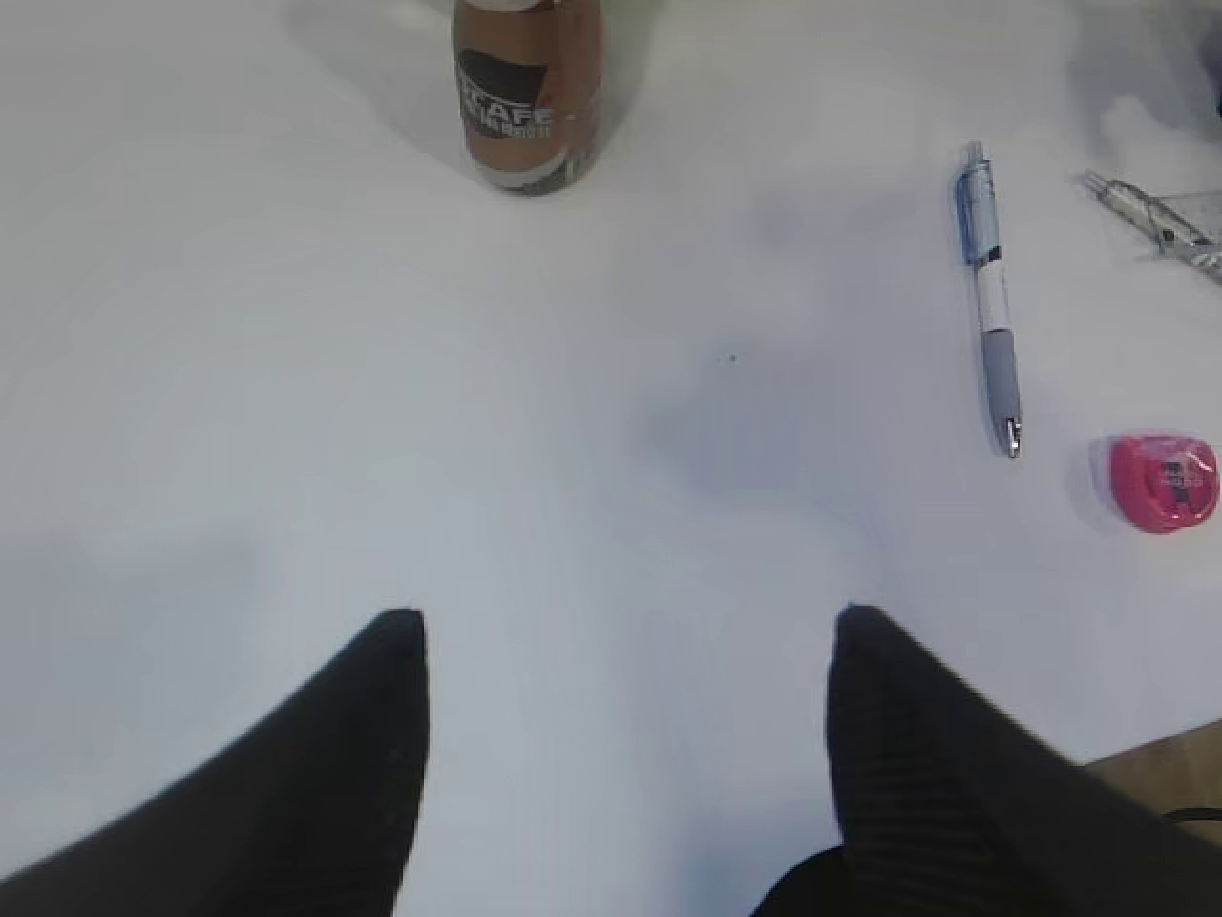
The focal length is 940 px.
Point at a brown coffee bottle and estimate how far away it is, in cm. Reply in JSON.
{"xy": [527, 56], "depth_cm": 32.9}
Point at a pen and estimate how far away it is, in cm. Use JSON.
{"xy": [978, 199], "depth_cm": 42.2}
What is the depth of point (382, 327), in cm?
39.3
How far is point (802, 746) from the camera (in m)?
0.358
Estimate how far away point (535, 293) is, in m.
0.402
